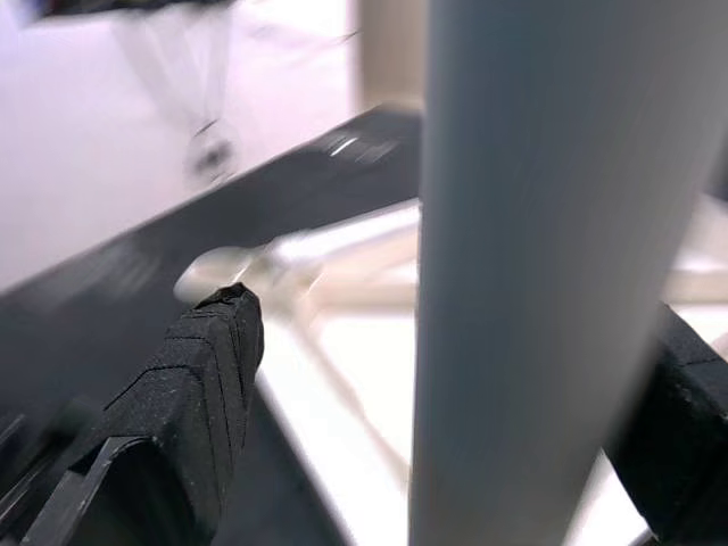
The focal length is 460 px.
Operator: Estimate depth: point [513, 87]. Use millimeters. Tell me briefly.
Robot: Point [513, 87] is at a depth of 56 millimeters.
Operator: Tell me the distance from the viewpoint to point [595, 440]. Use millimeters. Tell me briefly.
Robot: From the viewpoint of this photo, point [595, 440] is 73 millimeters away.
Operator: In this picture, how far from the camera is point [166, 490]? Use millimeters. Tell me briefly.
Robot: The distance from the camera to point [166, 490] is 61 millimeters.
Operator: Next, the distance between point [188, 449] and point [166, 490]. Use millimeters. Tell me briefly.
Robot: The distance separating point [188, 449] and point [166, 490] is roughly 6 millimeters.
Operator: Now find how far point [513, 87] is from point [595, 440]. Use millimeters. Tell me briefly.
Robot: Straight-line distance, point [595, 440] to point [513, 87]: 56 millimeters.
